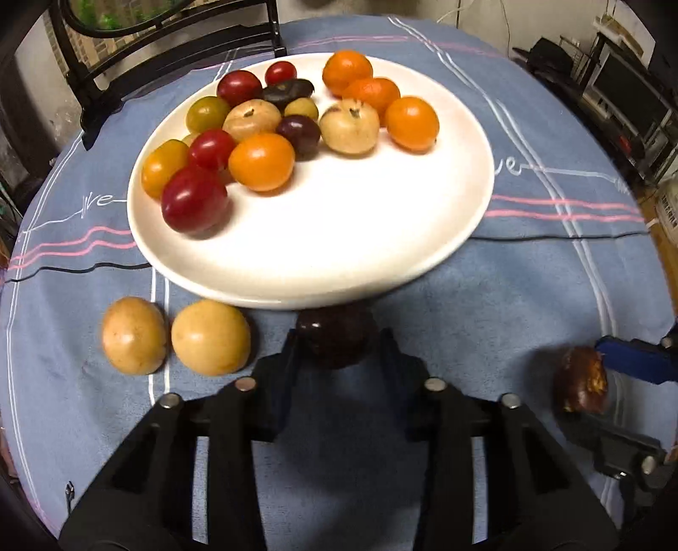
Between the point at <237, 324> and the point at <267, 239>, the one lying at greater depth is the point at <267, 239>.
The point at <304, 337> sits 109 mm from the camera.
The point at <307, 471> has a depth from the camera of 96 mm.
The distance from the camera to the point at <482, 151> exceeds that to the point at <322, 329> by 33 mm.
The distance from the camera to the point at <353, 187> is 156 mm.
In the real scene, the point at <267, 239> and the point at <482, 151> are separated by 147 mm, point to point.
